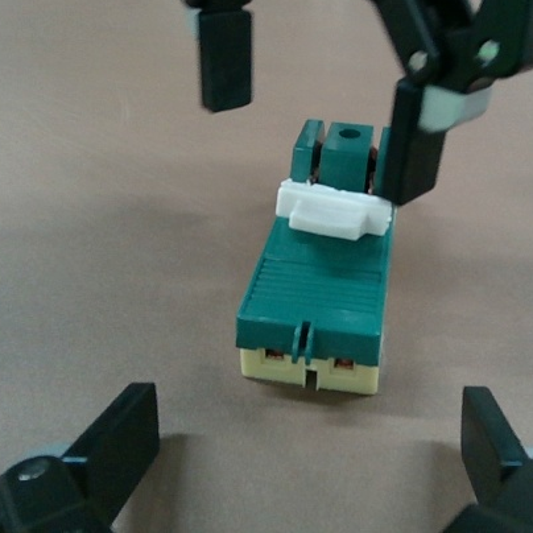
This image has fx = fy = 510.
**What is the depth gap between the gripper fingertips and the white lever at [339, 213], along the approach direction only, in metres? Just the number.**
0.005

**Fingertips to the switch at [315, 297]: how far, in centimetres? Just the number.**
4.0

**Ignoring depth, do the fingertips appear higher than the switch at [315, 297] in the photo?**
no

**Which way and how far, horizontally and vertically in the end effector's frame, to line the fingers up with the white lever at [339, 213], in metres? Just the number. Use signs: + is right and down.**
[0.009, -0.065]

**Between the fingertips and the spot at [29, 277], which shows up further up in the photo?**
the spot at [29, 277]

